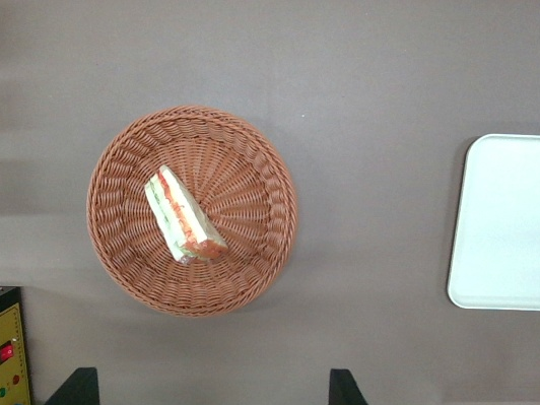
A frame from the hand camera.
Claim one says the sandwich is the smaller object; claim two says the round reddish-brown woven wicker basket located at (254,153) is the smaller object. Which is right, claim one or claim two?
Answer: Claim one
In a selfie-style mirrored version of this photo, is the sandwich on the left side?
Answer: No
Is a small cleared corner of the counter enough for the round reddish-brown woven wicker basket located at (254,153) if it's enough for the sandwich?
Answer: No
